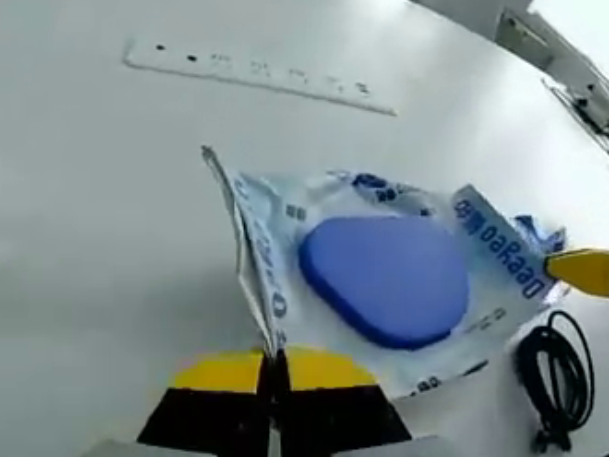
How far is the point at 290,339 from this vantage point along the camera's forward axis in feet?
0.449

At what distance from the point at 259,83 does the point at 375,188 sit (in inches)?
7.43

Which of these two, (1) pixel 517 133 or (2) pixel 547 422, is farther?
(1) pixel 517 133

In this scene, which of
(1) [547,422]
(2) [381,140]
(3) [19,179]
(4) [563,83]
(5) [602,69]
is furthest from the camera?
(4) [563,83]

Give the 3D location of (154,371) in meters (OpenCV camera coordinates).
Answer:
(-0.070, 0.070, 0.167)

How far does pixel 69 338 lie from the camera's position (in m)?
0.156

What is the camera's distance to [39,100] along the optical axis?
8.84 inches

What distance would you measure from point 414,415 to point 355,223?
0.408 ft

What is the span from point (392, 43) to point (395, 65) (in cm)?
9.1

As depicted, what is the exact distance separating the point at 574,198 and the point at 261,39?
54.9 cm

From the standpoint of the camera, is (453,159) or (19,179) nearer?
(19,179)

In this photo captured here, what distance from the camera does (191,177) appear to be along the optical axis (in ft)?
0.806

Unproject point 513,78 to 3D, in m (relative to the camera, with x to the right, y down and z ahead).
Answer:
(0.560, -0.372, 0.861)

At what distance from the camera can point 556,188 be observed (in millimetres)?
517

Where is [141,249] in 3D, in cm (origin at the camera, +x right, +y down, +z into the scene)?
(-8.9, 1.3, 20.1)

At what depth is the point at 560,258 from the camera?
7.84 inches

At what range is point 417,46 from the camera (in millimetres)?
629

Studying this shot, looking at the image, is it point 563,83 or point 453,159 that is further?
point 563,83

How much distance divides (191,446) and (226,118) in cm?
26.5

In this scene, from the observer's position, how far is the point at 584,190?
59.1 centimetres

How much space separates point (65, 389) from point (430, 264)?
188mm

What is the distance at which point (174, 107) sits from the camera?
27.8cm

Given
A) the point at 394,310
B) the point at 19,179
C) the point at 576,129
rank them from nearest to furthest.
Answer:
the point at 394,310, the point at 19,179, the point at 576,129
